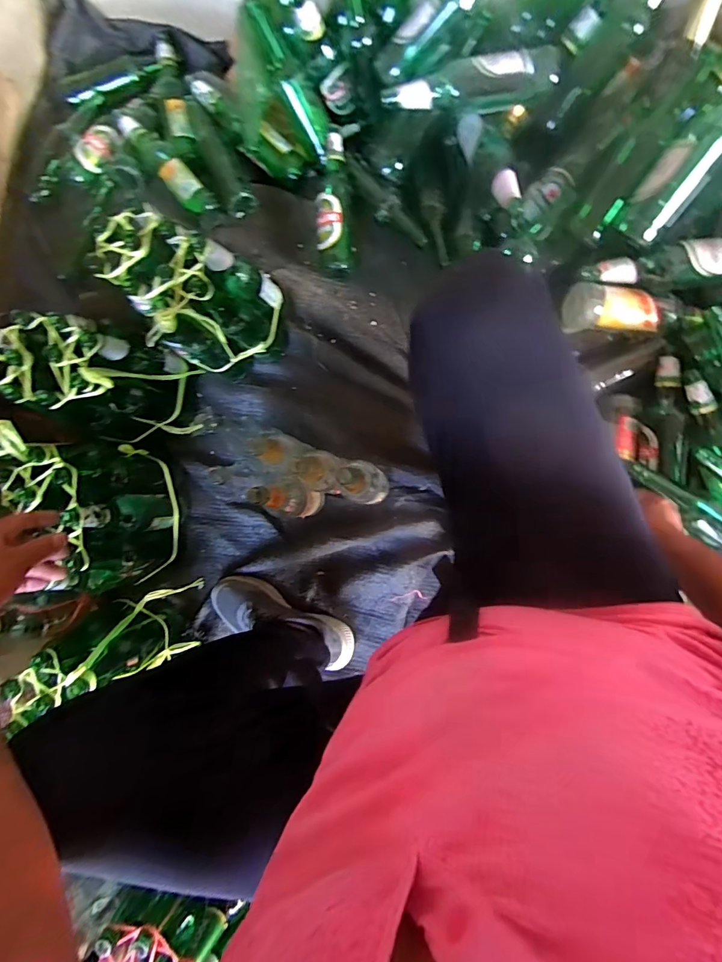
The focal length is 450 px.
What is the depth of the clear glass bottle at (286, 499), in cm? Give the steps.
Opposite edges: (247, 497), (324, 502)
Actual span ≈ 13.1 cm
Span in the image = √((324 - 247)² + (502 - 497)²) = 77 px
Depth = focal length × actual span / span in the image = 450 × 13.1 / 77 = 76.6 cm
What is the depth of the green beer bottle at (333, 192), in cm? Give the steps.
Opposite edges: (331, 129), (340, 274)
Actual span ≈ 27.7 cm
Span in the image = √((340 - 331)² + (274 - 129)²) = 145 px
Depth = focal length × actual span / span in the image = 450 × 27.7 / 145 = 86.0 cm
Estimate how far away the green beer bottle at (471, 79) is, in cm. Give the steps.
Opposite edges: (381, 98), (559, 71)
Actual span ≈ 28.3 cm
Span in the image = √((559 - 381)² + (98 - 71)²) = 180 px
Depth = focal length × actual span / span in the image = 450 × 28.3 / 180 = 70.8 cm
